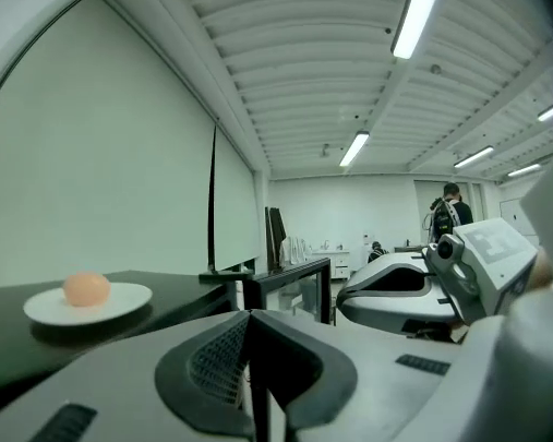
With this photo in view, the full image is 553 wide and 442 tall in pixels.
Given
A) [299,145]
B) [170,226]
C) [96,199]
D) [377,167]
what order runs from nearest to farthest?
[96,199], [170,226], [299,145], [377,167]

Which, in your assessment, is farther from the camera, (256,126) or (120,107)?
(256,126)

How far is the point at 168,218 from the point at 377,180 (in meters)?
4.837

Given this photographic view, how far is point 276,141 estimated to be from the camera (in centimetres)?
298.3

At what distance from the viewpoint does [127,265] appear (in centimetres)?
63.7

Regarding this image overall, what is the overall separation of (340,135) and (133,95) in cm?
311.8

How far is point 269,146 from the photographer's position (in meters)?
3.157

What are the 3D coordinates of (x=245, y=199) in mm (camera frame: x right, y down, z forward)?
(-517, -379, 2778)

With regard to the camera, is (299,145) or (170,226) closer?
(170,226)

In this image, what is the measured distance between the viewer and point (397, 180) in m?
4.109

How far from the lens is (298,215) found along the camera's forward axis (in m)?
4.237

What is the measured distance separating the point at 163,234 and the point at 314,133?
9.458ft

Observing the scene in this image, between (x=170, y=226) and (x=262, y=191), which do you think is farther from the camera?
(x=262, y=191)

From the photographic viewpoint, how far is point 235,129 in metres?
2.041

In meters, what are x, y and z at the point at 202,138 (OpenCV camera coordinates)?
(-0.731, -0.866, 1.484)

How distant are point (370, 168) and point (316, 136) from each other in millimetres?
2065

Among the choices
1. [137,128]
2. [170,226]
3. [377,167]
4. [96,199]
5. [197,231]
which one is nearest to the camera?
[96,199]

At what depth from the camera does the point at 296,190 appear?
435.3cm

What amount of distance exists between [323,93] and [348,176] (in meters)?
2.784

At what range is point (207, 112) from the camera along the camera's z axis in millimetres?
1573

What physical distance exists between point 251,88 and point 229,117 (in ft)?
1.465

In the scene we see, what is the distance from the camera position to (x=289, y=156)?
11.901 ft

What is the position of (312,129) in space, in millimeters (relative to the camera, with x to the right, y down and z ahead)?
(649, -1570, 2672)
